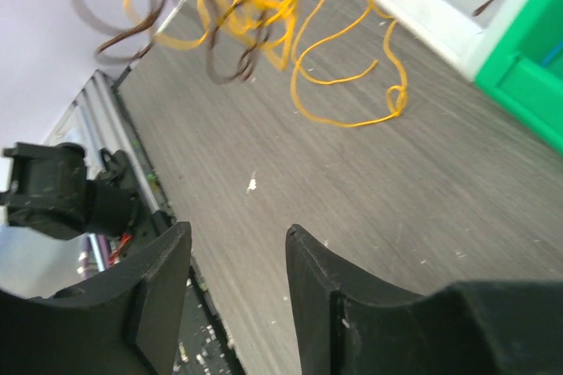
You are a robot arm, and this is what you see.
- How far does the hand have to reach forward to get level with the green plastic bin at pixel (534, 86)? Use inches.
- ~3.3in
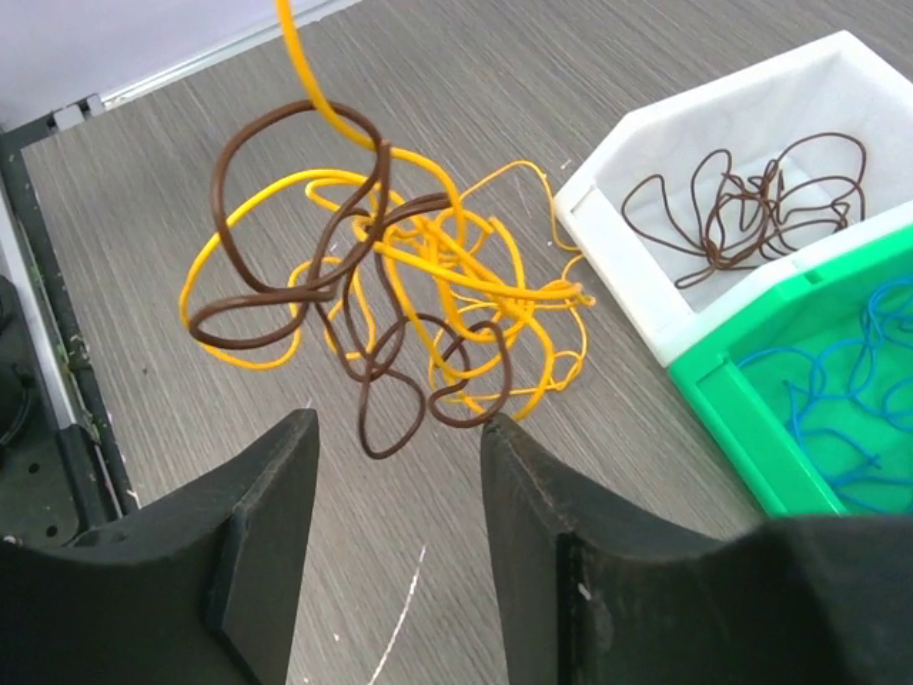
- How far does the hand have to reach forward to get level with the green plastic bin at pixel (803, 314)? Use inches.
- ~4.8in
